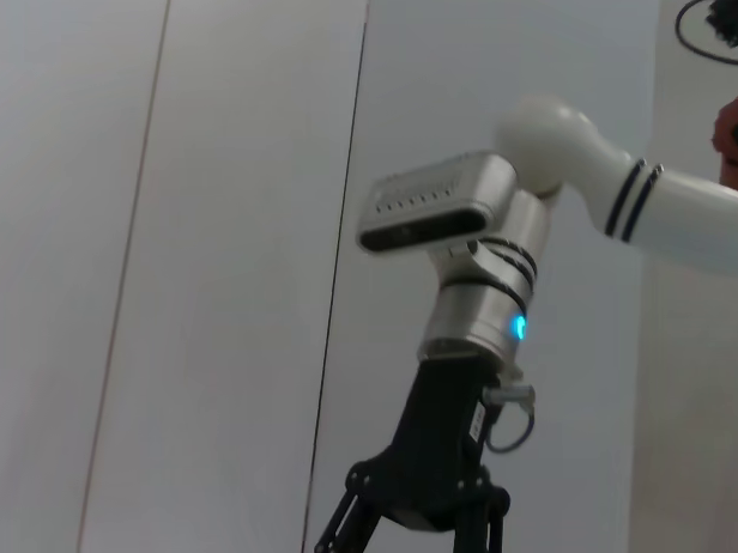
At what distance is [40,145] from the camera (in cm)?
52.6

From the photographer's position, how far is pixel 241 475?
2.534ft

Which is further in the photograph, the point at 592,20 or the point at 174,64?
the point at 592,20

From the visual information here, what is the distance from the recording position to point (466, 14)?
976mm

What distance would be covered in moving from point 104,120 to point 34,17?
0.297 feet

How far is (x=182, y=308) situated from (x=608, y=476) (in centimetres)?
50.7

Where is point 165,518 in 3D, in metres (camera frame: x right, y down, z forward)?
(-0.183, 0.219, 0.662)

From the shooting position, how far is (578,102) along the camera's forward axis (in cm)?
93.0

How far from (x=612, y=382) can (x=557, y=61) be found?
40.9 cm

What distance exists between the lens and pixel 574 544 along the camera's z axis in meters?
0.823

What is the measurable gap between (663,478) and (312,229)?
1196 millimetres

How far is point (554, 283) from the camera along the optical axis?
2.936 ft

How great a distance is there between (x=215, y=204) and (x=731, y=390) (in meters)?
1.416

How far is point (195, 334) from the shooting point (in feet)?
2.277

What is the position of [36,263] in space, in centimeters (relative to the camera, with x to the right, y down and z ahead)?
(-23.9, -0.9, 52.6)

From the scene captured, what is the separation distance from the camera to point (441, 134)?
95.9 cm

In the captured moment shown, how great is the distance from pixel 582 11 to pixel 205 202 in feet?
1.846

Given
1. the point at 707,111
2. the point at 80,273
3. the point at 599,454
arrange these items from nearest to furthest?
the point at 80,273 → the point at 599,454 → the point at 707,111

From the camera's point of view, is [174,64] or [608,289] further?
[608,289]

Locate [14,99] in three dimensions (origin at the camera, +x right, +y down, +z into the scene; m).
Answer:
(-0.244, -0.122, 0.506)

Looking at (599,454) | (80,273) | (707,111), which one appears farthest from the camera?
(707,111)

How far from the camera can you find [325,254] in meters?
0.931

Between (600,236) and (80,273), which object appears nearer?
(80,273)
